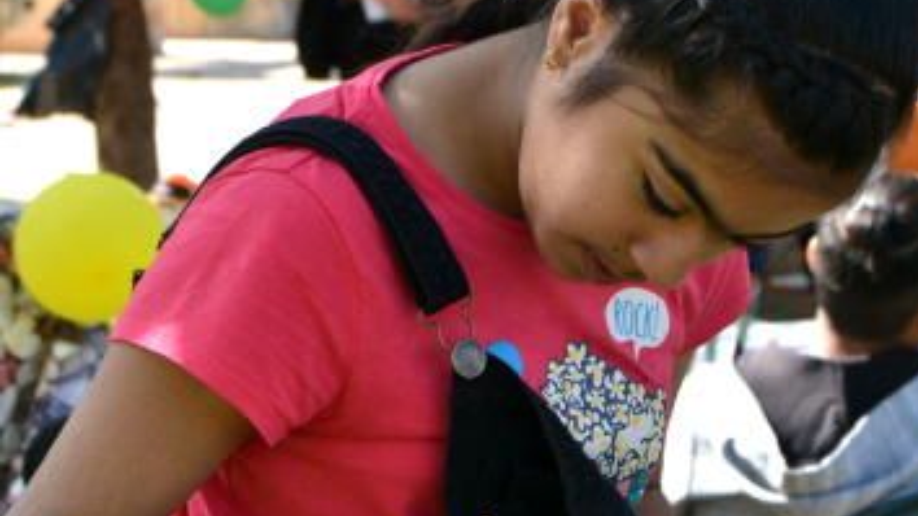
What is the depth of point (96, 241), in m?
3.613
